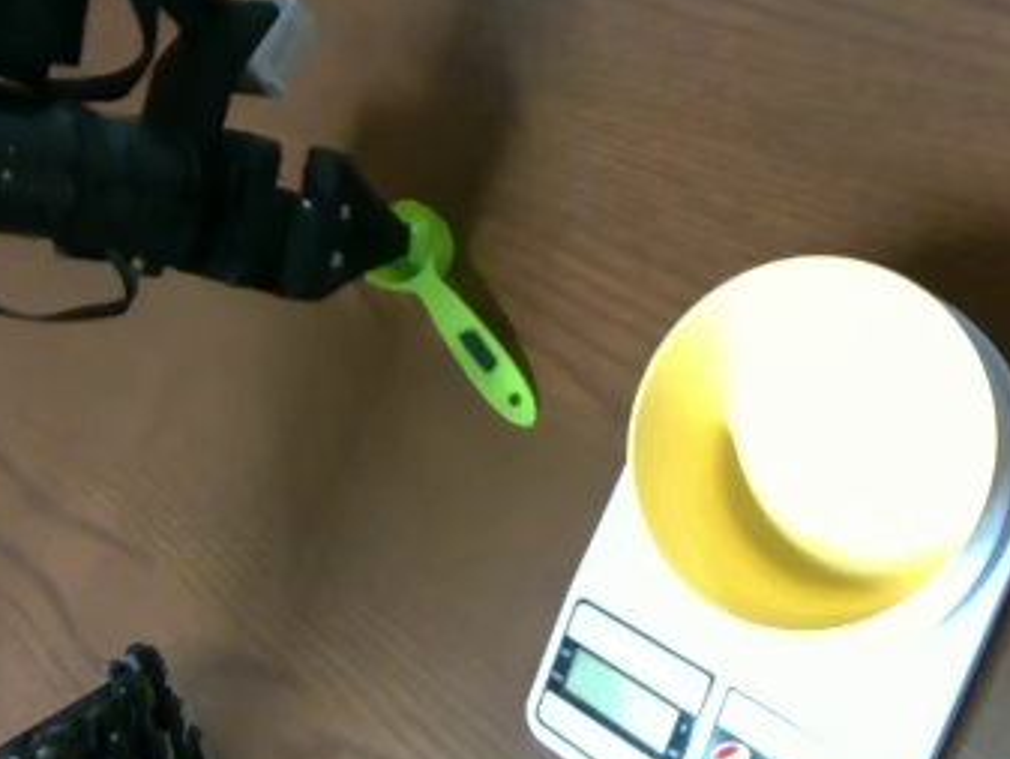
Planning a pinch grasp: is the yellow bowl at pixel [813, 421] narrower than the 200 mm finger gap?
yep
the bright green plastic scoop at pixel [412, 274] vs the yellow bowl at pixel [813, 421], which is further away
the bright green plastic scoop
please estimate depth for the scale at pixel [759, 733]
0.347 m
